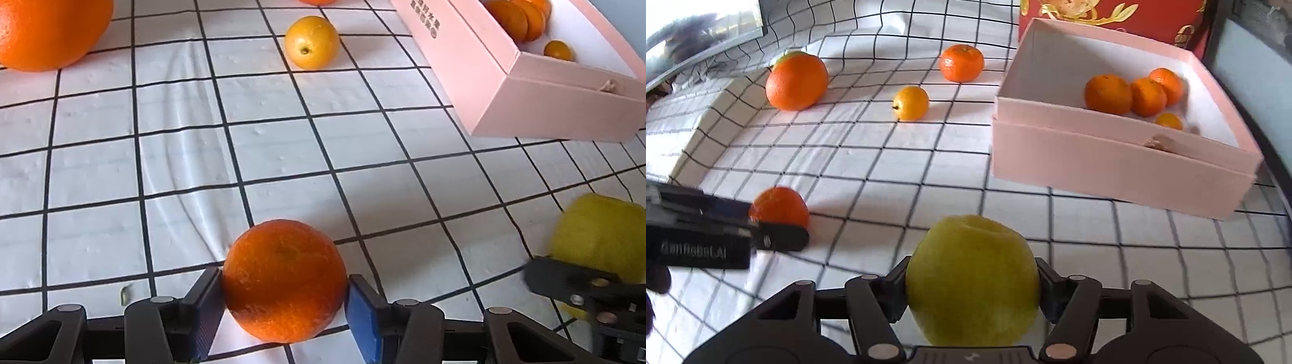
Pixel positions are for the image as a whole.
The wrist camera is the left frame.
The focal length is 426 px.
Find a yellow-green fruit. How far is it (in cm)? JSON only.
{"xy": [605, 238], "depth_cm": 14.4}
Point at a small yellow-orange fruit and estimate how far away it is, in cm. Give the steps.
Pixel: (311, 43)
Endpoints: (292, 63), (331, 24)
Apparent size = √((331 − 292)² + (63 − 24)²) = 55 px
True size ≈ 3.3 cm
Depth = focal length × true size / apparent size = 426 × 3.3 / 55 = 25.6 cm
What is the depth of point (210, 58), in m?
0.254
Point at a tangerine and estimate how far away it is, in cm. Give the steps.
Pixel: (285, 278)
Endpoints: (222, 281), (347, 281)
Apparent size = 347 − 222 = 125 px
True size ≈ 4.1 cm
Depth = focal length × true size / apparent size = 426 × 4.1 / 125 = 14.0 cm
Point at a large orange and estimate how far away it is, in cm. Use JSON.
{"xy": [49, 14], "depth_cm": 18.9}
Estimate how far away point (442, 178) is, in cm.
22.3
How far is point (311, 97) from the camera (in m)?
0.245
